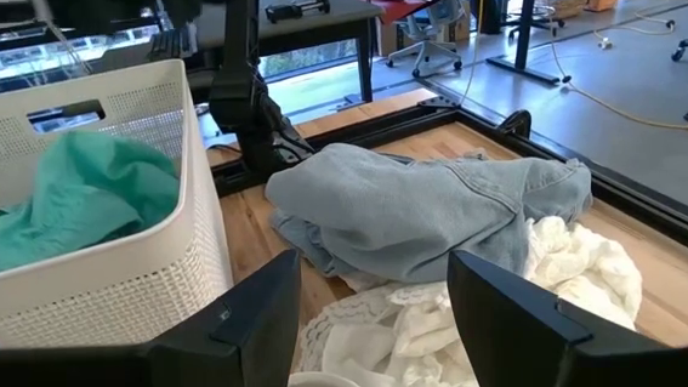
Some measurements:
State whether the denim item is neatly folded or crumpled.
Crumpled in a heap
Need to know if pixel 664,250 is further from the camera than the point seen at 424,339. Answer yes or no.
Yes
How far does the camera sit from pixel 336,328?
34.6 cm
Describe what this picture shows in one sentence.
A gripper's black fingers point toward a wooden work surface with a pile of crumpled fabric items and a pale laundry basket holding a green cloth, in a room with desks and office chairs behind.
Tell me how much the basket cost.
The photo can't tell me what the basket cost.
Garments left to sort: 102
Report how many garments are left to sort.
102 garments
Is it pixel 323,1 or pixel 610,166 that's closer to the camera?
Pixel 323,1
